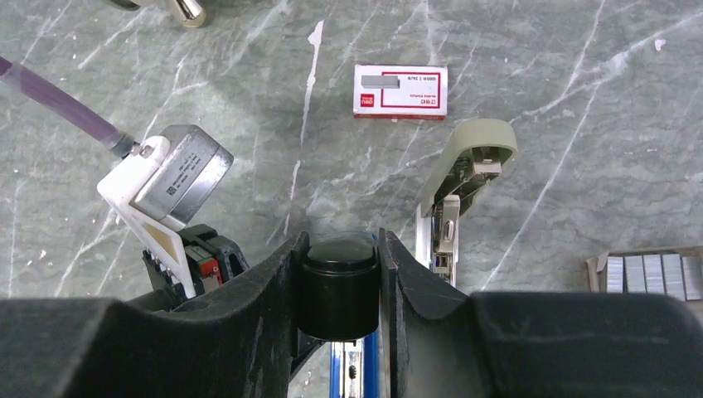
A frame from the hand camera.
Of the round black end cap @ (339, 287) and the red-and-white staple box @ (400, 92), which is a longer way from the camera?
red-and-white staple box
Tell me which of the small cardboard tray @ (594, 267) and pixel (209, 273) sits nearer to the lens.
pixel (209, 273)
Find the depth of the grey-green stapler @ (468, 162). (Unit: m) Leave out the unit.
0.17
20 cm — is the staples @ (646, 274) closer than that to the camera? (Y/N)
N
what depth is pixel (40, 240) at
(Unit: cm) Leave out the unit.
29
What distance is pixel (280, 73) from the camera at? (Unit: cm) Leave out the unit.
28
